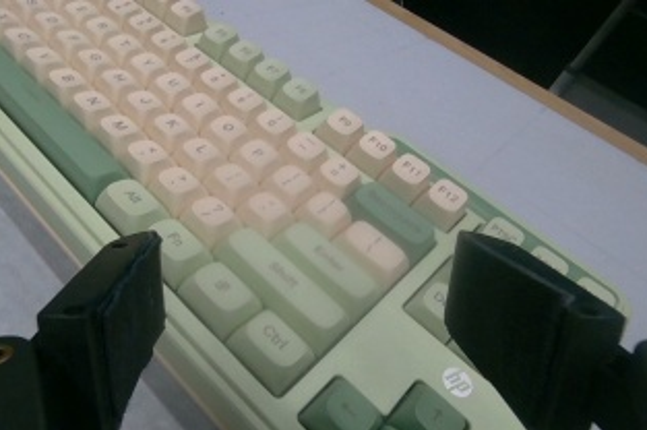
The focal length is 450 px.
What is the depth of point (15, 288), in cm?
15.6
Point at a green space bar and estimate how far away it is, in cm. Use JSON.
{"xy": [77, 154], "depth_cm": 16.5}
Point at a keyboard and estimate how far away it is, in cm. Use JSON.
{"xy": [143, 120], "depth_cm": 18.9}
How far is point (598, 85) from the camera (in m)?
1.360
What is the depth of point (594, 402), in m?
0.070
